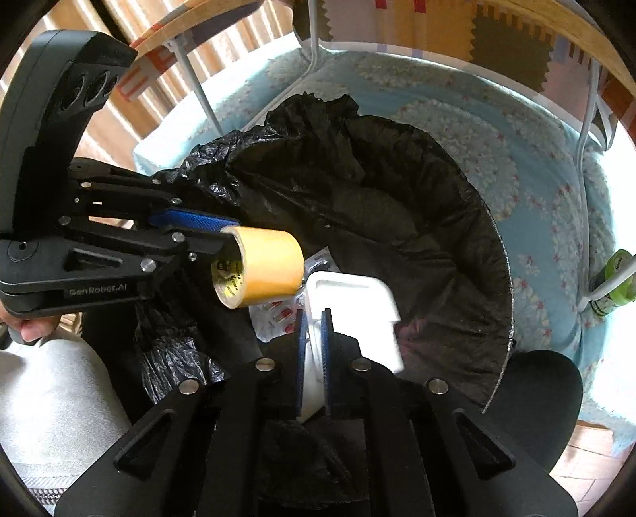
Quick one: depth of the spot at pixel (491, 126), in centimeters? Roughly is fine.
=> 24 cm or so.
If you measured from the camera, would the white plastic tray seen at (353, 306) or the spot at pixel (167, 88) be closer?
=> Looks like the white plastic tray seen at (353, 306).
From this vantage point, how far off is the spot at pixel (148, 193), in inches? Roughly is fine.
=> Approximately 5 in.
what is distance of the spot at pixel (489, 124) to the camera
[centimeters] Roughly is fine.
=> It's about 25 cm away.
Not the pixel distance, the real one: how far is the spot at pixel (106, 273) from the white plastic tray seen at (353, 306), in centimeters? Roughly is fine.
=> Best guess: 13 cm.
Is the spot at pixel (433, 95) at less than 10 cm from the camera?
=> No.
